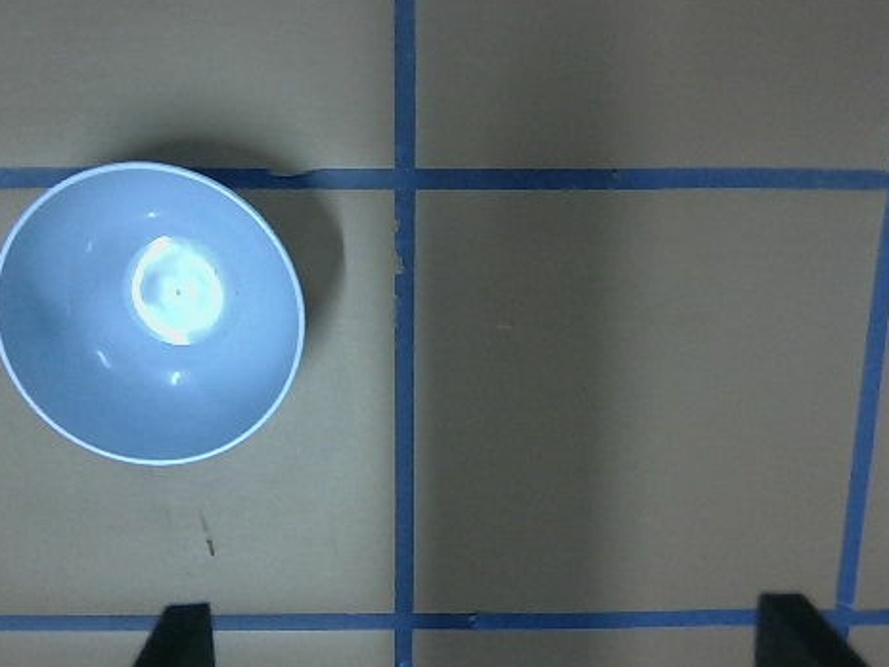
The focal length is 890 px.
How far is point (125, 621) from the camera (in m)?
0.483
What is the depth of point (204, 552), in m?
0.474
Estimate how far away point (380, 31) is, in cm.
41.4
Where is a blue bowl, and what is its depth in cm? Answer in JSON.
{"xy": [150, 319], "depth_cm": 43.9}
